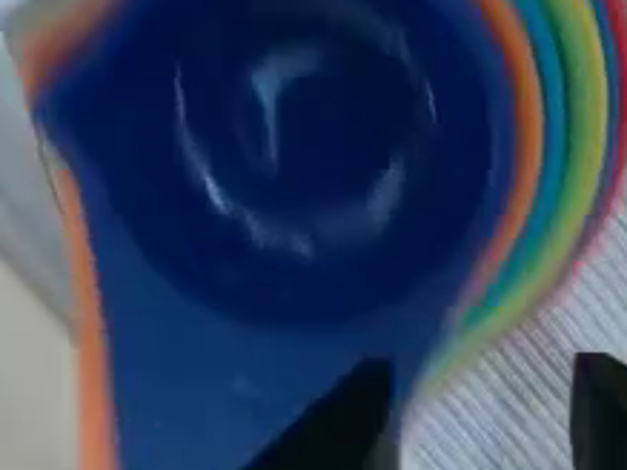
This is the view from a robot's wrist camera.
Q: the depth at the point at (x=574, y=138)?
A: I'd say 17.3 cm.
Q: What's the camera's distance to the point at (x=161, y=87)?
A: That's 16.6 cm.
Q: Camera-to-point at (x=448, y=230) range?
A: I'd estimate 16.8 cm.
